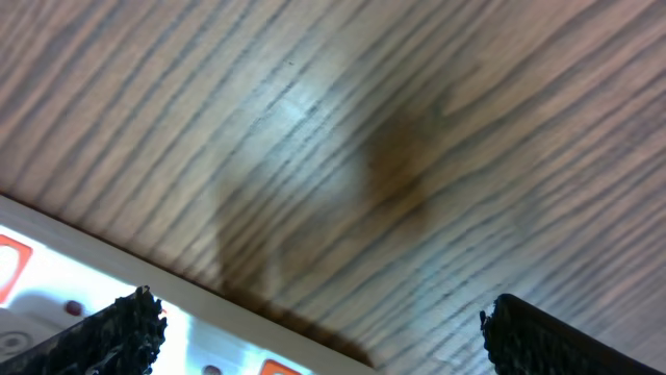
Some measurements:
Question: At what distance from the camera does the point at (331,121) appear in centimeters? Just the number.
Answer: 12.5

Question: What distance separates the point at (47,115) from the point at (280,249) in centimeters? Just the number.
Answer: 10.7

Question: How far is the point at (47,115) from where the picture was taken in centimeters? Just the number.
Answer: 13.3

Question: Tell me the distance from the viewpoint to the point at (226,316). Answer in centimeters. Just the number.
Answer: 12.9

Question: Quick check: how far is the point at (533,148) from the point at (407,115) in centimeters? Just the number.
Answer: 4.7

